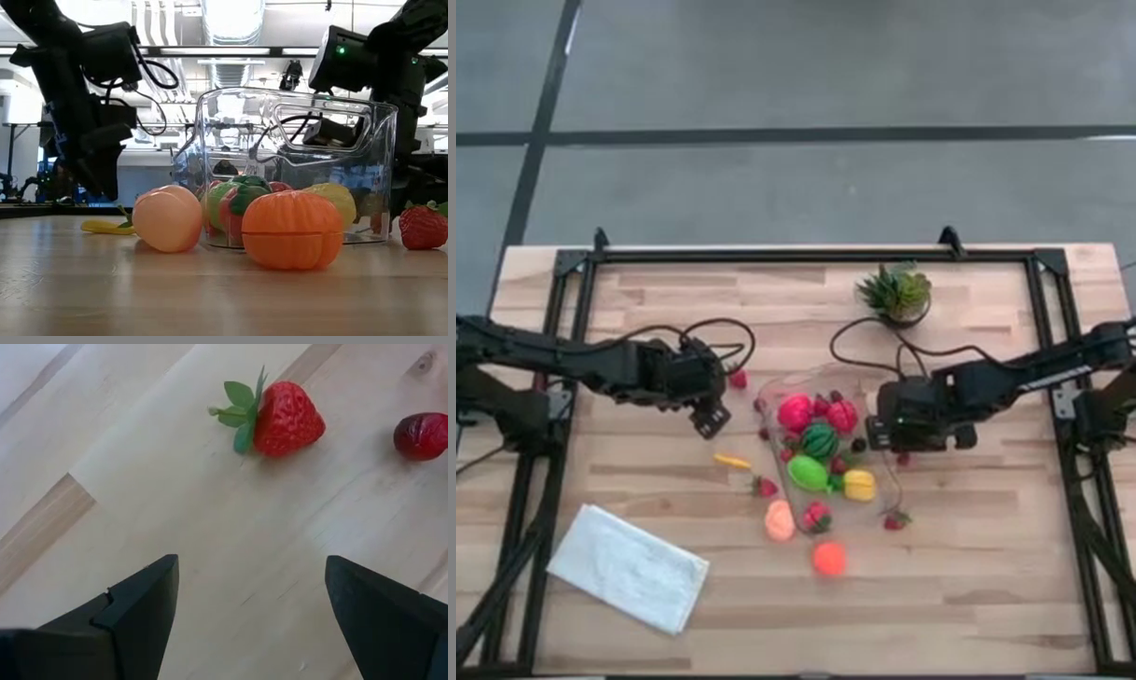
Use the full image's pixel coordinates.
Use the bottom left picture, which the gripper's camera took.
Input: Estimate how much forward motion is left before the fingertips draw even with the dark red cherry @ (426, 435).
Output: Around 35 millimeters forward.
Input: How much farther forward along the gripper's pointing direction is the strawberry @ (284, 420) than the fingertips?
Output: 32 millimeters from the fingertips.
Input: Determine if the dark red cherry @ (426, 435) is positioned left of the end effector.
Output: no
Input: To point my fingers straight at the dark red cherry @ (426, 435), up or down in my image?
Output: That's a move up.
